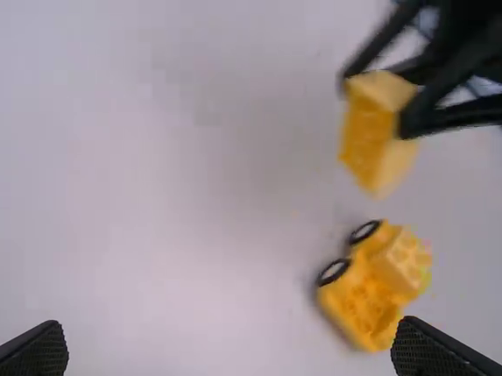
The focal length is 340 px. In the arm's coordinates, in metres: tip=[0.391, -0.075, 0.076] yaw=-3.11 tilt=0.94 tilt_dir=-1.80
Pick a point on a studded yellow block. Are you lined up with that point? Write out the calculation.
Studded yellow block: pixel (378, 158)
Where the gripper would land if it went straight down: (163, 356)
Error right in the picture ~ 0.066 m
Error up in the picture ~ 0.074 m
Picture right, in the arm's axes = (cos(yaw), sin(yaw)) = (cos(-3.11), sin(-3.11)) = (-1.000, -0.032)
Picture up, in the arm's axes = (-sin(yaw), cos(yaw)) = (0.032, -1.000)
Move = error right * picture right + error up * picture up = 0.066 * (-1.000, -0.032) + 0.074 * (0.032, -1.000) = (-0.064, -0.076) m
Target = tip + move = (0.391, -0.075) + (-0.064, -0.076) = (0.327, -0.151) m
Distance to move = sqrt((-0.064)**2 + (-0.076)**2) = 0.099 m
Lined up (within 0.02 m)? 0.099 >= 0.02, so no
